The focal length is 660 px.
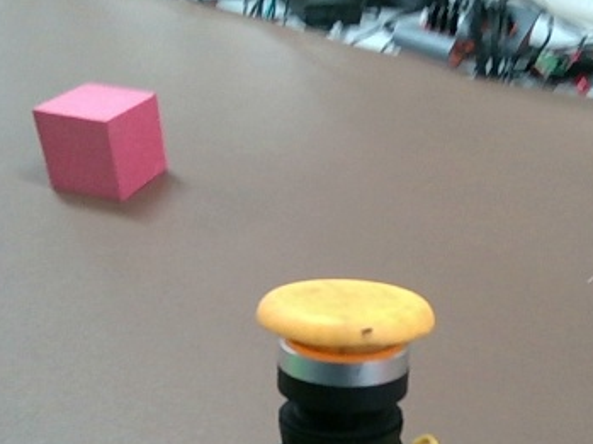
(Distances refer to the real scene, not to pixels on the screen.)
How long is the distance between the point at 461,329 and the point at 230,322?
12.5cm

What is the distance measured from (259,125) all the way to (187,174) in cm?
11.1

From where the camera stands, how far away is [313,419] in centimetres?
13.8

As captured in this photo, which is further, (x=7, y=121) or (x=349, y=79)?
(x=349, y=79)

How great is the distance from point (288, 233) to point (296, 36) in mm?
484

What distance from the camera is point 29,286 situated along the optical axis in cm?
39.6

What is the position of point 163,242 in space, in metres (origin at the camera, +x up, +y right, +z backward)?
(-0.014, -0.083, -0.433)

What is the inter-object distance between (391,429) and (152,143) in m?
0.40

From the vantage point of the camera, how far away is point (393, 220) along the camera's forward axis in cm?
45.0

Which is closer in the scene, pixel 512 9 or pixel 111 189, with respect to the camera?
pixel 111 189

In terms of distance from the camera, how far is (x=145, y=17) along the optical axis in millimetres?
941

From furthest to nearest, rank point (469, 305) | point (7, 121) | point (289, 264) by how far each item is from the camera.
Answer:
point (7, 121) > point (289, 264) > point (469, 305)

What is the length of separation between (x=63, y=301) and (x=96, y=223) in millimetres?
87

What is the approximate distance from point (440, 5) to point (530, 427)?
2.294ft

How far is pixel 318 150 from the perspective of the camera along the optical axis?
21.86 inches

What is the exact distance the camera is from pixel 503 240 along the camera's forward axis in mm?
424

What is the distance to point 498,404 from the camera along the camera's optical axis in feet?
0.97

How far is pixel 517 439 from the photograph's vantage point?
0.907 feet

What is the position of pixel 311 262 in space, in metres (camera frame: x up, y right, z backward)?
(-0.026, 0.010, -0.408)

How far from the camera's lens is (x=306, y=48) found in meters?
0.81

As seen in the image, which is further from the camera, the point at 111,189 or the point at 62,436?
the point at 111,189

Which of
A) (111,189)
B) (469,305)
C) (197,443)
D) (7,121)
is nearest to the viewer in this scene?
(197,443)

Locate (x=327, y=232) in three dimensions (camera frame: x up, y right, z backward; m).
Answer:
(-0.007, 0.021, -0.439)
